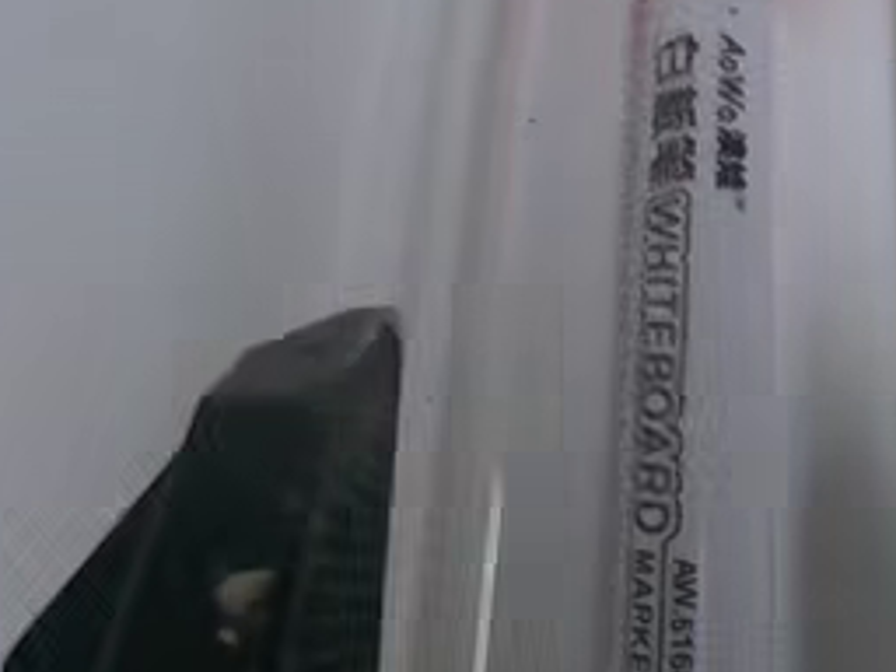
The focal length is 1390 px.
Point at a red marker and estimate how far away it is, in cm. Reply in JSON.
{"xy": [698, 400], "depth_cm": 12.2}
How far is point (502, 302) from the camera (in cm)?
13.8
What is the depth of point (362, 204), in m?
0.140
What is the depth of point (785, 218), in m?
0.139
